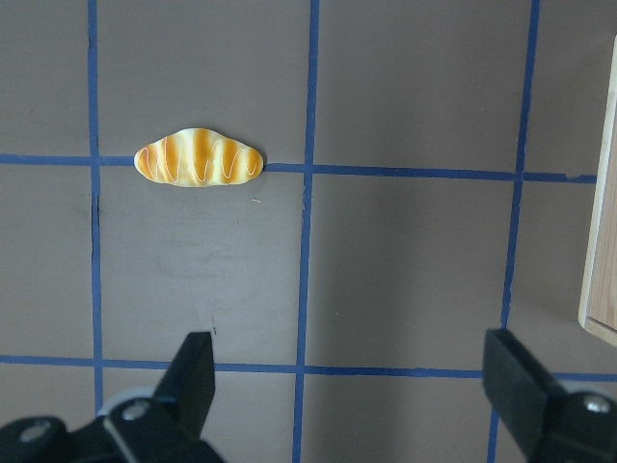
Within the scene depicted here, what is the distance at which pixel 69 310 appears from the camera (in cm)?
52.9

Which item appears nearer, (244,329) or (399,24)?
(399,24)

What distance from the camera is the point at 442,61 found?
49.9 cm

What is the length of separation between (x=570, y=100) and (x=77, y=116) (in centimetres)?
55.1

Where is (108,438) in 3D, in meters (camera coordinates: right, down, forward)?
(-0.043, 0.043, 0.092)

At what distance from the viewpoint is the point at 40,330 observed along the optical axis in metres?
0.532

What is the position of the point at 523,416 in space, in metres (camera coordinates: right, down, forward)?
(0.054, 0.048, 0.117)

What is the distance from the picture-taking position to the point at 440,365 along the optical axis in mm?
545

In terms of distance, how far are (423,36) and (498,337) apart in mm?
440

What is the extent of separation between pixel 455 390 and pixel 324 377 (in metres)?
0.161

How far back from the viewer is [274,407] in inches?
21.63

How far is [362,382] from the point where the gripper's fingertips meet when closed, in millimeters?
416

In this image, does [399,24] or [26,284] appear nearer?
[399,24]

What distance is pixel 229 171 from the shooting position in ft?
1.582

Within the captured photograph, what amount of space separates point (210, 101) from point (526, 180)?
1.212 ft

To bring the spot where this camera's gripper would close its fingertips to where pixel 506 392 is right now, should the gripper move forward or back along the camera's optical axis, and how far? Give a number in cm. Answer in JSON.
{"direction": "back", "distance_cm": 3.2}

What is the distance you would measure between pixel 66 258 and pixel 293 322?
27.4 centimetres

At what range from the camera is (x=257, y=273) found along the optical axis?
527 millimetres

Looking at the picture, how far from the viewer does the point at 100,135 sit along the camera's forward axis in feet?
1.651

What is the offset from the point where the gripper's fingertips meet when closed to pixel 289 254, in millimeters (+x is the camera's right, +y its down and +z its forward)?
(-43, -11, 365)

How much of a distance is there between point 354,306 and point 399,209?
0.411 feet

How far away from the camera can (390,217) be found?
20.50 inches

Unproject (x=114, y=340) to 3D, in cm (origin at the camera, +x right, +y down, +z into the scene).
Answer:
(-24.0, 13.2, 53.5)

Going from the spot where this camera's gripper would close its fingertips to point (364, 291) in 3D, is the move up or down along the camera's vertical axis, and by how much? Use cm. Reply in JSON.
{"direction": "down", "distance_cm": 3.4}
